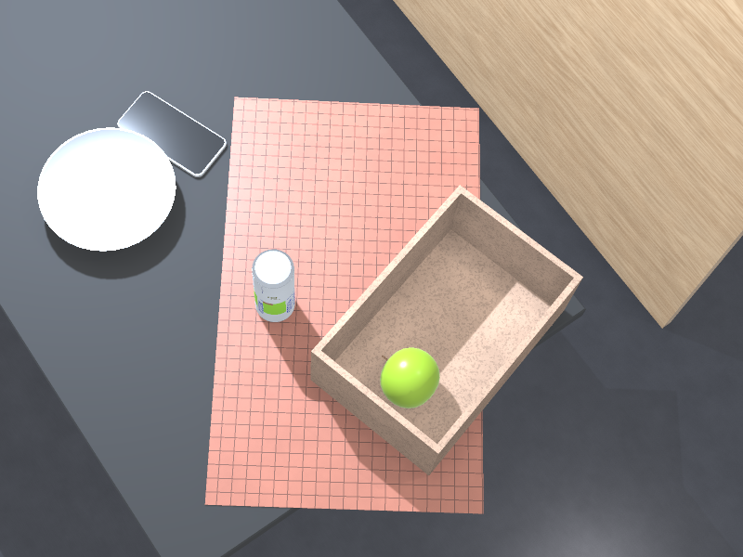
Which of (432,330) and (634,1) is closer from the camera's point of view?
(432,330)

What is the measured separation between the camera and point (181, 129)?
5.725 ft

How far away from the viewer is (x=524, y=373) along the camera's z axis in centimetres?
230.1

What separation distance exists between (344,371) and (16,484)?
36.56 inches

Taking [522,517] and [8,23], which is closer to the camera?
[8,23]

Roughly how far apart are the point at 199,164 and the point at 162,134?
71 mm

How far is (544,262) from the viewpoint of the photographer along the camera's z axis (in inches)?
62.70

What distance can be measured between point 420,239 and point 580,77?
0.659m

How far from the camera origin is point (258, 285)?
1541 mm

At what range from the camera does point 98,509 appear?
7.111 feet

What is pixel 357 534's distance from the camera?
85.63 inches

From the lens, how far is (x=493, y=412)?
2.270 meters

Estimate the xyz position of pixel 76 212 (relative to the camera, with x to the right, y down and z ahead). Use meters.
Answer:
(-0.406, -0.091, 1.694)

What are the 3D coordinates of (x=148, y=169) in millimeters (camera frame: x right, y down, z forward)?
(-311, -152, 1715)

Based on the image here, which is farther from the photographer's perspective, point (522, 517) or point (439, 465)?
point (522, 517)

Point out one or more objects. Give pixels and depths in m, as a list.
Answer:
- bowl (106, 188): 1.709 m
- can (273, 285): 1.531 m

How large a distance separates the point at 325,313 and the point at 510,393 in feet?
2.364

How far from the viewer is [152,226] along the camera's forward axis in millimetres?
1671
